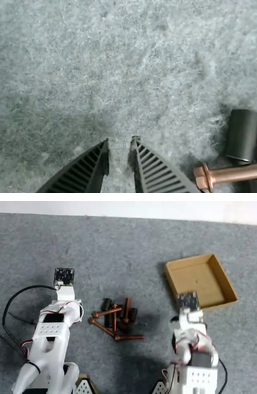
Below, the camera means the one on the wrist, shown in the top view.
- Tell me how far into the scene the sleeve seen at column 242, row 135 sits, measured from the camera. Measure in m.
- ~0.138 metres
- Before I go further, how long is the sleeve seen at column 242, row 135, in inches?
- ~1.3 inches
